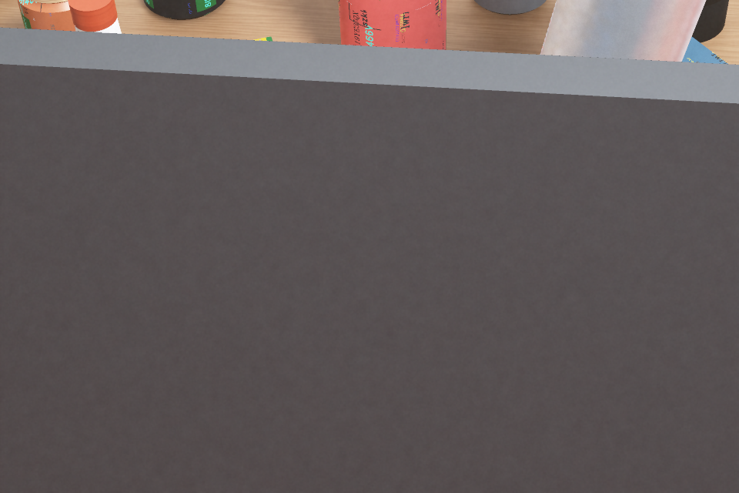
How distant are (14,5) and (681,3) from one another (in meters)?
0.753

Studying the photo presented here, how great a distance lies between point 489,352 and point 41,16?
2.172 ft

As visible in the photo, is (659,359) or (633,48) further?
(633,48)

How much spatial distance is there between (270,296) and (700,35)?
2.542ft

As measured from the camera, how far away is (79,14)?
0.940 meters

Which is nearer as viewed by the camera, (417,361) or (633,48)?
(417,361)

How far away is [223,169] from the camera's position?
523 mm

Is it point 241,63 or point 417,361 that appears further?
point 417,361

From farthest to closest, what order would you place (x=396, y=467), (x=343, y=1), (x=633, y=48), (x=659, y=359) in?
(x=343, y=1)
(x=633, y=48)
(x=396, y=467)
(x=659, y=359)

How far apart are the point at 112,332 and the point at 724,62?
28.92 inches

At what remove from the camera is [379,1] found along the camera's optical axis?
3.643 feet

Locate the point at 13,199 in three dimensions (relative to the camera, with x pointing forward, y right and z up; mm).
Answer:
(549, -137, 18)

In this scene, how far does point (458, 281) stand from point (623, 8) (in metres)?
0.282

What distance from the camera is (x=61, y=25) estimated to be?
3.702ft

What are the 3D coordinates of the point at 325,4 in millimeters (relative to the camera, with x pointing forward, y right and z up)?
(1309, -41, 222)

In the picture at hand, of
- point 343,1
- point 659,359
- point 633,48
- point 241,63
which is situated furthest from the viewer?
point 343,1

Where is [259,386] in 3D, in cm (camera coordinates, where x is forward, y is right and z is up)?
(61.7, -4.8, -6.0)

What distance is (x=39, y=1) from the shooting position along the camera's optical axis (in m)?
1.115

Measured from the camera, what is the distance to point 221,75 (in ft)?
1.607

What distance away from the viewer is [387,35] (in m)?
1.134

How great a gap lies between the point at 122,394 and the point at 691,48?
72.0 cm

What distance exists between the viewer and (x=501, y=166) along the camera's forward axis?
19.83 inches

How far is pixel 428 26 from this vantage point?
114.0cm
